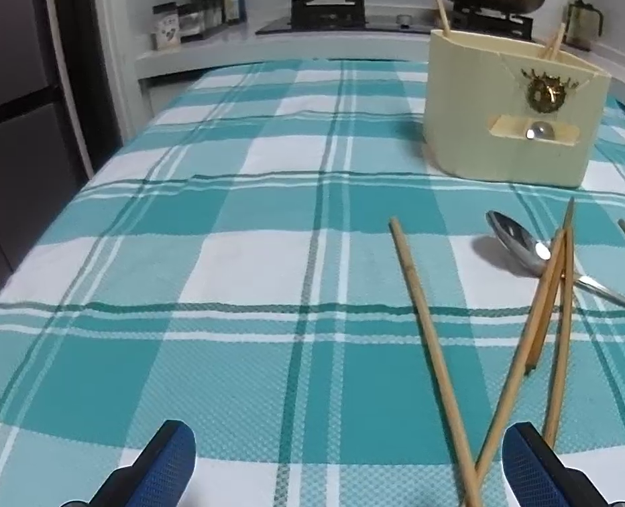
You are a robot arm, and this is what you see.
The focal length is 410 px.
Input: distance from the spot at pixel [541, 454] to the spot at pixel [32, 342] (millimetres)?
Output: 281
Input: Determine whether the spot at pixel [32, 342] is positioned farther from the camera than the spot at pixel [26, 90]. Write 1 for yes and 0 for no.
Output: 0
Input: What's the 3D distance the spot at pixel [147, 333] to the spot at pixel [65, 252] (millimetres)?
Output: 142
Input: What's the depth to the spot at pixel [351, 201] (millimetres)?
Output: 329
